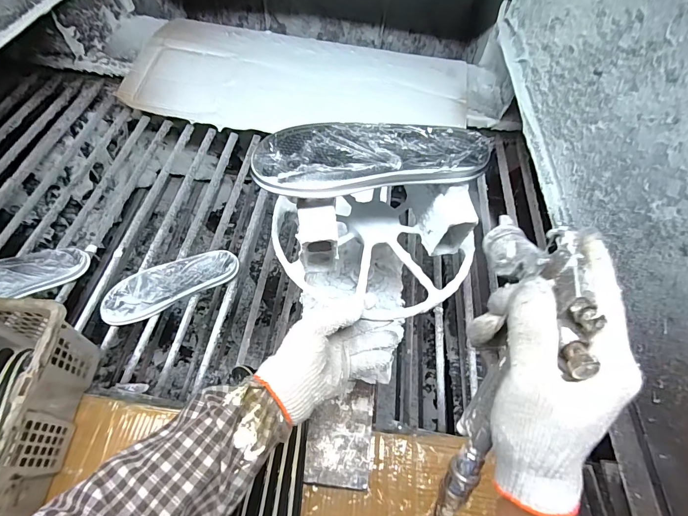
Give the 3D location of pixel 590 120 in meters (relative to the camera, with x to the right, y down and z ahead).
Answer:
(0.458, -0.256, 0.661)

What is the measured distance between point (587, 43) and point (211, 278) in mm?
879

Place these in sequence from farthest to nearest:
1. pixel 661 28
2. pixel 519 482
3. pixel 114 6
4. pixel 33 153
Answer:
pixel 114 6 → pixel 33 153 → pixel 661 28 → pixel 519 482

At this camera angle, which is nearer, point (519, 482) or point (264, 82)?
point (519, 482)

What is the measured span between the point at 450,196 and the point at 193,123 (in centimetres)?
84.8

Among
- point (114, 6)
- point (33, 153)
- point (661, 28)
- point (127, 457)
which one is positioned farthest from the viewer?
point (114, 6)

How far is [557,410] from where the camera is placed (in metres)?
0.200

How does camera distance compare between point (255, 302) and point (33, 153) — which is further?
point (33, 153)

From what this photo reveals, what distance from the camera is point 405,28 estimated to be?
1519 millimetres

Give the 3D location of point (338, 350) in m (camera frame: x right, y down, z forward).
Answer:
(-0.006, 0.108, 0.416)

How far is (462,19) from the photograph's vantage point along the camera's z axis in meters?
1.440

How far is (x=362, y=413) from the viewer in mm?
582

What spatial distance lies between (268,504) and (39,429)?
326 mm

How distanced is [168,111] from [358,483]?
1.010 m

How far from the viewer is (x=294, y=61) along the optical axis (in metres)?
1.116

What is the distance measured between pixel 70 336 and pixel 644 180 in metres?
0.885

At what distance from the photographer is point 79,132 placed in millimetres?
1022

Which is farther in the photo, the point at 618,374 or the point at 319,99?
the point at 319,99

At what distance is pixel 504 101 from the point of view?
1046 mm

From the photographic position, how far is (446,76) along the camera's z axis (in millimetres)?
1139

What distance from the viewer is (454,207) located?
1.392ft

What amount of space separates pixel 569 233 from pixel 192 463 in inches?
13.92

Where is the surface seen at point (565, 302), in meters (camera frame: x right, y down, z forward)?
(0.135, 0.027, 0.217)
